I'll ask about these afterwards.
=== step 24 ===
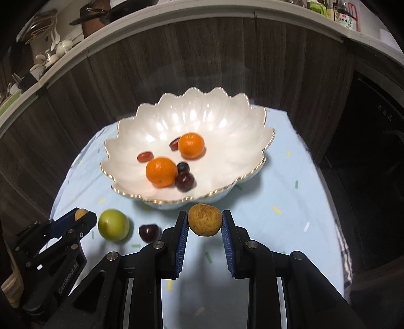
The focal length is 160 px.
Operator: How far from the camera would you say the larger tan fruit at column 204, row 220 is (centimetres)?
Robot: 10.6
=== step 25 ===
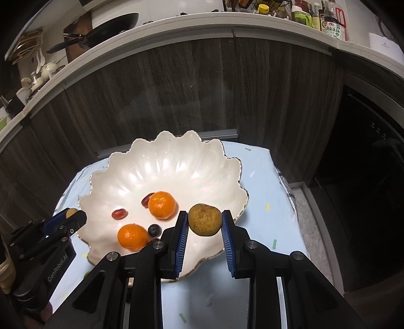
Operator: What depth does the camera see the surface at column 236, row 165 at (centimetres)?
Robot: 23.1
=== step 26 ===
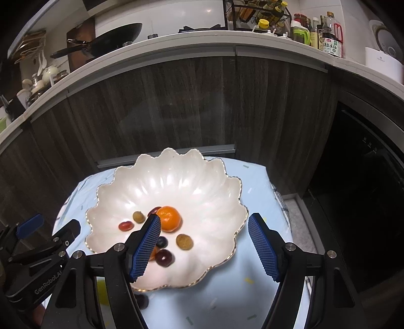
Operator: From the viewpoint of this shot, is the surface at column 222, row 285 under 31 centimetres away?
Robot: yep
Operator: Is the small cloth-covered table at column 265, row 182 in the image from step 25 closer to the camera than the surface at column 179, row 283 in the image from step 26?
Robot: nope
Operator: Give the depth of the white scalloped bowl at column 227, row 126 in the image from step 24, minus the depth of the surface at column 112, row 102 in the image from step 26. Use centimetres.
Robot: -10.2
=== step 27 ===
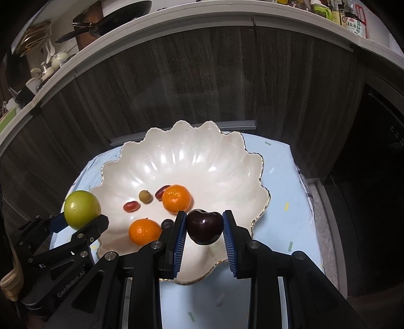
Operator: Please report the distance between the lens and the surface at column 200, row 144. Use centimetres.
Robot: 29.7
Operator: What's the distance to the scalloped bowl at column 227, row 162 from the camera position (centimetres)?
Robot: 26.8
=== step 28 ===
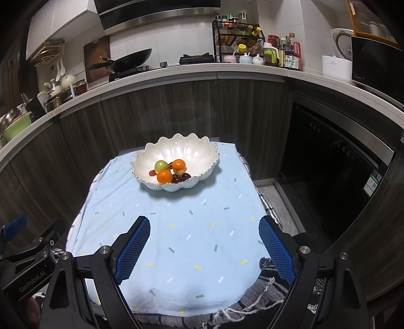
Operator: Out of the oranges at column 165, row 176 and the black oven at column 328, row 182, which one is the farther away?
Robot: black oven
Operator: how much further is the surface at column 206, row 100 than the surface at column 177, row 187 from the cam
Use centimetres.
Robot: 28.6
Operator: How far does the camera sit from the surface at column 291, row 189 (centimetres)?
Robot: 82.9
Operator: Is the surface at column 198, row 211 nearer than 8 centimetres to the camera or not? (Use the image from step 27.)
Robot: nope
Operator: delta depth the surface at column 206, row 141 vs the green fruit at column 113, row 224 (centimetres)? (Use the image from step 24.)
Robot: 12.7
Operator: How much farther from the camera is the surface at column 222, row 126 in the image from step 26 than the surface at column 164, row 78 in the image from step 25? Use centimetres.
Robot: 12.2
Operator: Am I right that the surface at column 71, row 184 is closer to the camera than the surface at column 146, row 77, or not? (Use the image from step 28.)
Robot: nope
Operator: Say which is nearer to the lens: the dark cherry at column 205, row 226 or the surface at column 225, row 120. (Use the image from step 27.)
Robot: dark cherry at column 205, row 226
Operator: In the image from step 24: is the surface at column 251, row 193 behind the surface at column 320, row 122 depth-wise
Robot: nope
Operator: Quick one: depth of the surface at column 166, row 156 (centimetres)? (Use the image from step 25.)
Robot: 32.1
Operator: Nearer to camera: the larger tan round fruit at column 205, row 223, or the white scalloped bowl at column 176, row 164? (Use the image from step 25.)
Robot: larger tan round fruit
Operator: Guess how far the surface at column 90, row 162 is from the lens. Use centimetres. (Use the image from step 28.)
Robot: 81.4
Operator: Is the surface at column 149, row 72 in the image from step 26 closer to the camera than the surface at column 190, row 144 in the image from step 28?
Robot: yep
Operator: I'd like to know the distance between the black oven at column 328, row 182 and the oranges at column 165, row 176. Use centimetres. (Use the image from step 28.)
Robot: 65.0
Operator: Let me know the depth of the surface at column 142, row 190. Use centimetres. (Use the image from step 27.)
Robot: 26.1
